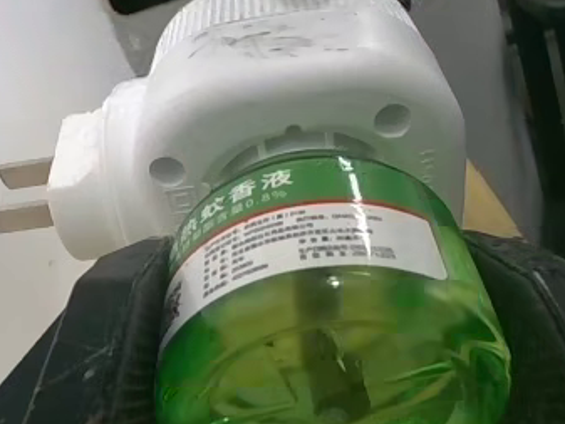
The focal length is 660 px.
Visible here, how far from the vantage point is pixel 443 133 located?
0.097 metres

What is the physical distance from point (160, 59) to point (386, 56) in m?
0.036

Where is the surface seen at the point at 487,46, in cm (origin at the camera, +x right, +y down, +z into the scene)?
(28.0, -22.8, 91.0)

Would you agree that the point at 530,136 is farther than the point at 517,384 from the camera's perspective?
Yes

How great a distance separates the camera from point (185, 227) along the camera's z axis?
87 millimetres

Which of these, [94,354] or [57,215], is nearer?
[94,354]

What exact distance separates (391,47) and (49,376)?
0.061m

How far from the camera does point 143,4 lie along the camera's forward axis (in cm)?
20.6

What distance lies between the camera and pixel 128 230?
0.354 feet

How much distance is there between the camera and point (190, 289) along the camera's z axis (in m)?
0.074

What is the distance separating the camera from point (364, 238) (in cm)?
7.0

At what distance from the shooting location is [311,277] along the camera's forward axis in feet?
0.220

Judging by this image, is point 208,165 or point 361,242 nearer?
point 361,242

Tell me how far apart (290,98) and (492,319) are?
3.9 centimetres

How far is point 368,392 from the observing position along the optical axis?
0.240ft

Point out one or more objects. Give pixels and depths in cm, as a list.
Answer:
- green liquid bottle [322, 319]: 6.7 cm

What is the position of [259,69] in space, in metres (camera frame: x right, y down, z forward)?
(-0.003, -0.019, 0.090)

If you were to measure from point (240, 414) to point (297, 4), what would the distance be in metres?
0.064
